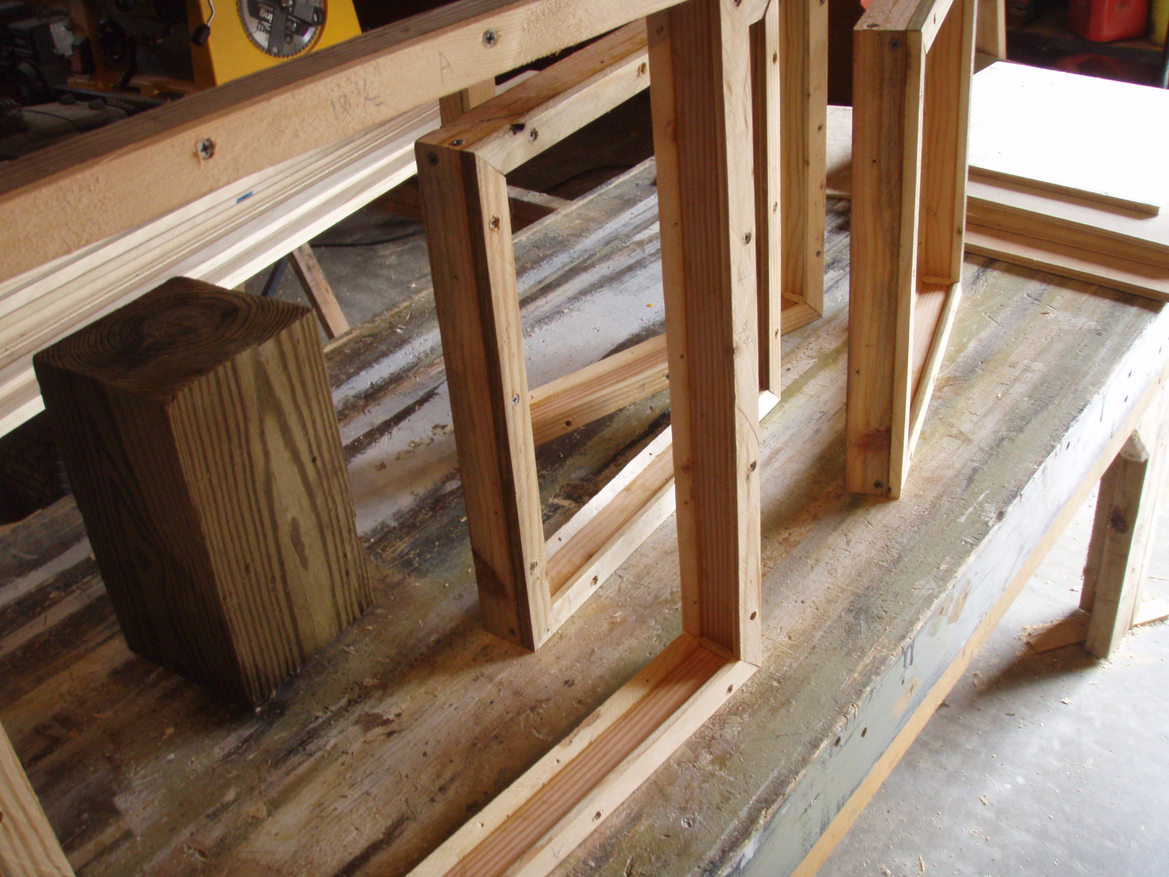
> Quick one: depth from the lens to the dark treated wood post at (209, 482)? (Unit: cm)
The dark treated wood post at (209, 482) sits about 88.9 cm away.
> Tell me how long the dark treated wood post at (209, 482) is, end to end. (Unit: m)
Roughly 0.270 m at its longest.
